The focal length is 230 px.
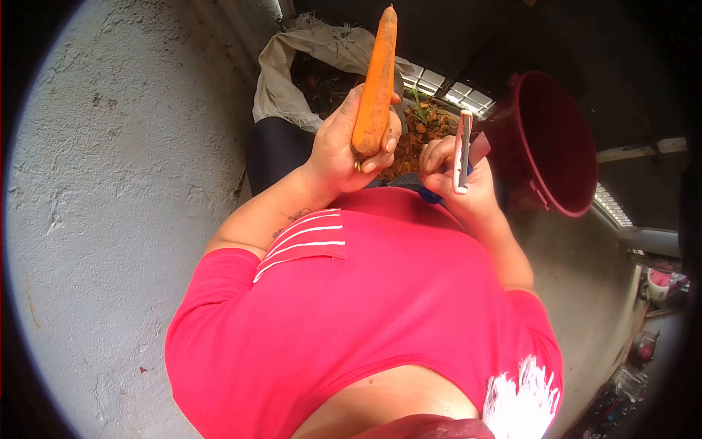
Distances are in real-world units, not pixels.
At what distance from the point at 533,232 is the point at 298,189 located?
1.32 m

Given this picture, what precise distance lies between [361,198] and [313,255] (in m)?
0.15

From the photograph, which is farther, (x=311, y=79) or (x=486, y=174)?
(x=311, y=79)

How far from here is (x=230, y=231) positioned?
0.30 metres

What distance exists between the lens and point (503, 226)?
0.25 metres

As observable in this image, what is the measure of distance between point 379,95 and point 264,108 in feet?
1.68

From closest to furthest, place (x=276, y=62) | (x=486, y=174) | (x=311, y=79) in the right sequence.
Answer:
(x=486, y=174) → (x=276, y=62) → (x=311, y=79)

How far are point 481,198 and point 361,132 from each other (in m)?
0.15

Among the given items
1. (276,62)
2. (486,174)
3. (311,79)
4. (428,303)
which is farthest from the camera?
(311,79)

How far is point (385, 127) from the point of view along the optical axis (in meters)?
0.19

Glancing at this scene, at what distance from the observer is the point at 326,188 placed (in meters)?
0.25

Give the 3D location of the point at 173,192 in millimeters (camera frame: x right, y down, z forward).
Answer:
(-504, -78, 484)

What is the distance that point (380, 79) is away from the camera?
0.528 feet

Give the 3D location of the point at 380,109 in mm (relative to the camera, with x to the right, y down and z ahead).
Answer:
(25, -97, 179)

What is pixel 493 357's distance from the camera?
14.4 centimetres

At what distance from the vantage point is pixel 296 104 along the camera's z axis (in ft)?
1.74

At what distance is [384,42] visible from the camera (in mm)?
139

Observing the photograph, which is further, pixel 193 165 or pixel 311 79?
pixel 311 79

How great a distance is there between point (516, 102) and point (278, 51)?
2.132ft

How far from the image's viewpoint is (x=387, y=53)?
0.14 metres

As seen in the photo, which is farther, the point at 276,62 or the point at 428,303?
the point at 276,62

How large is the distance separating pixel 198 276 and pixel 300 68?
750 millimetres

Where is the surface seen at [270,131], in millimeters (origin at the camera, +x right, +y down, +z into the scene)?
(-196, -214, 486)
